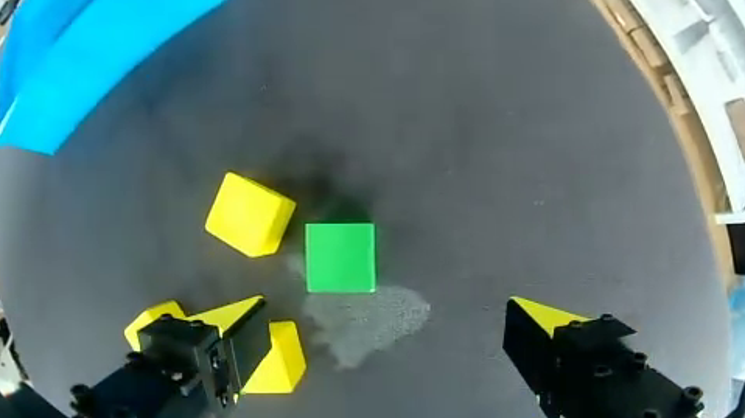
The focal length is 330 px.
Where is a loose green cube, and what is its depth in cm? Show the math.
Pixel: (339, 257)
Edge pixels: (305, 258), (375, 258)
Apparent size = 375 - 305 = 70 px
Actual size ≈ 3.0 cm
Distance = focal length * actual size / apparent size = 330 * 3.0 / 70 = 14.1 cm
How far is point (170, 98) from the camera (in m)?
0.168
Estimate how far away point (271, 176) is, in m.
0.163
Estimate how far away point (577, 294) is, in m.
0.156
